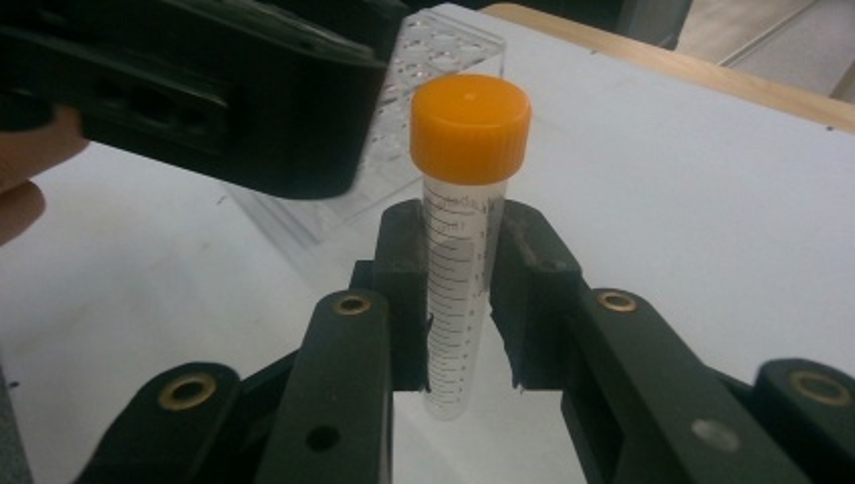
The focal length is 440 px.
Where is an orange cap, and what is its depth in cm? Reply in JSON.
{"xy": [470, 107], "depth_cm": 6.4}
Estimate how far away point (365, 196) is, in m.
0.282
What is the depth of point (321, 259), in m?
0.249
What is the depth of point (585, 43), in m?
0.484
